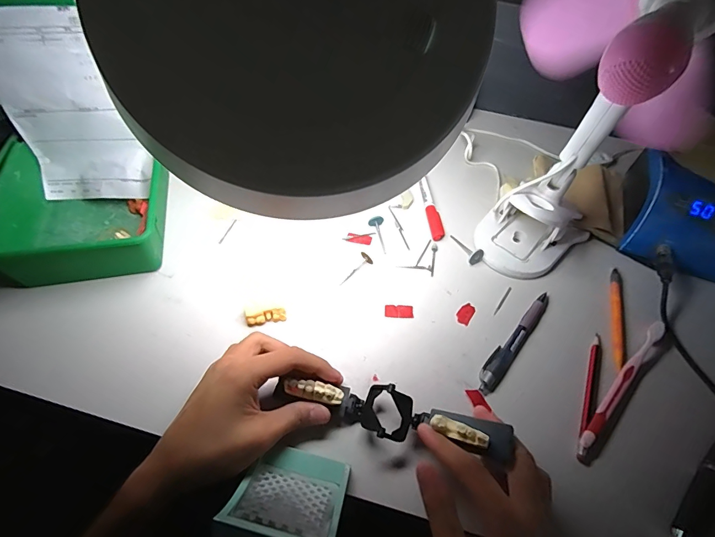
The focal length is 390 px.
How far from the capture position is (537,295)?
1.399 ft

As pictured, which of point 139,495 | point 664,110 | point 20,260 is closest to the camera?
point 139,495

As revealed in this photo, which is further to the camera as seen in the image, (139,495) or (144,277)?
(144,277)

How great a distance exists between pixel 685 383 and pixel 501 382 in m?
0.18

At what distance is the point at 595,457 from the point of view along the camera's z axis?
1.116ft

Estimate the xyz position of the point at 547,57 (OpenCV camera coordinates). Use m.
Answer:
(0.213, -0.236, 0.440)

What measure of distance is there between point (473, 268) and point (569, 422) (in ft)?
0.59

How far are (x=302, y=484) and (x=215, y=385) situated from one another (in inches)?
3.90

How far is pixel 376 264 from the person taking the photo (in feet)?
1.44

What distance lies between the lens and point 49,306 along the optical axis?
40.4cm

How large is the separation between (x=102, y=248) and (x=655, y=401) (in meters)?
0.54

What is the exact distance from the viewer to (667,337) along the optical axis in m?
0.41

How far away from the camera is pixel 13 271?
1.215 feet

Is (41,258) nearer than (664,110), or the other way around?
(41,258)

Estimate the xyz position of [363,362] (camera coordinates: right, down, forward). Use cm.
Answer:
(0.6, 9.0, 37.6)

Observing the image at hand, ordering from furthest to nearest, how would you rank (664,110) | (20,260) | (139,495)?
(664,110), (20,260), (139,495)

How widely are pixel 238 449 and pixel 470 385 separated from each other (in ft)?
0.69

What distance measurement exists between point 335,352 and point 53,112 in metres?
0.39

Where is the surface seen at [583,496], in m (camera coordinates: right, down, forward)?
(0.182, 0.183, 0.315)

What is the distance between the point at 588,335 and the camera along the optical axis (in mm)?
407

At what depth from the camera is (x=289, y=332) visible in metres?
0.39

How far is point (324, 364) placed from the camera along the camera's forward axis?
327 mm
